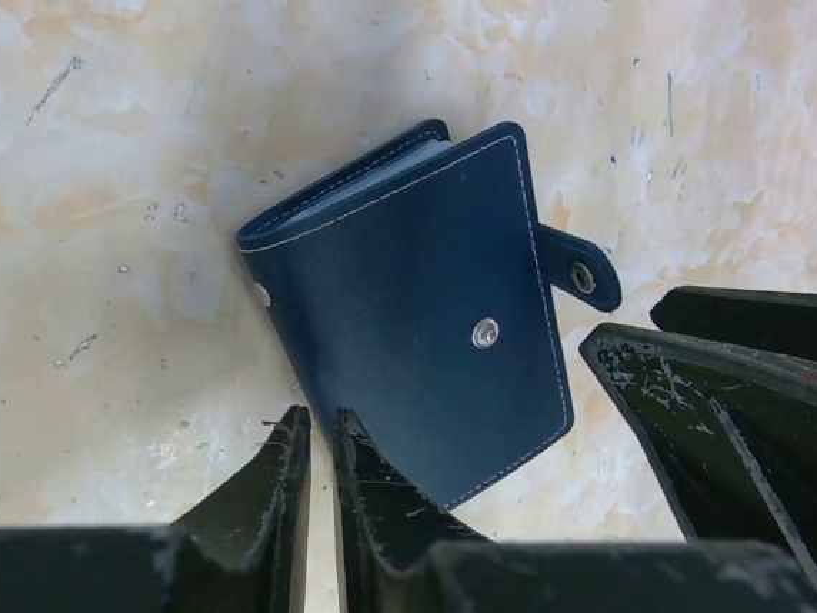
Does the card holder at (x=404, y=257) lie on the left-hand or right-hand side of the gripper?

right

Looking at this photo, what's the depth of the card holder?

156 millimetres

